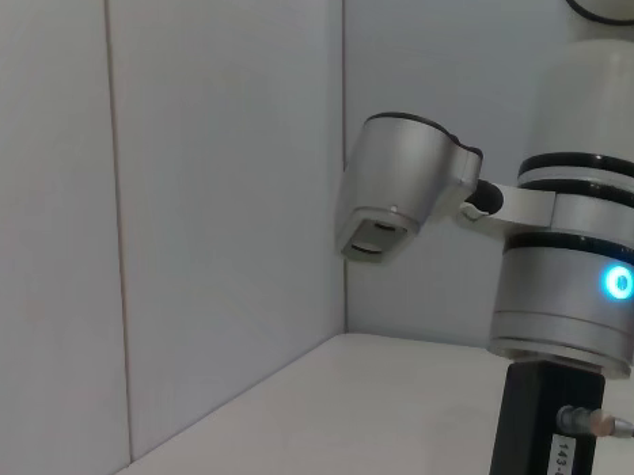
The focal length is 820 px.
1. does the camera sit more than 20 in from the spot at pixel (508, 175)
yes
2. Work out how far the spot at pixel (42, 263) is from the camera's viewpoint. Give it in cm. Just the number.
50
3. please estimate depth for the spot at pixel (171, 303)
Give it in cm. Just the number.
63
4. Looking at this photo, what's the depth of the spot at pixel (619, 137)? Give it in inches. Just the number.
13
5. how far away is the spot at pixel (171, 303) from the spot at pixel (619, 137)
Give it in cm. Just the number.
38
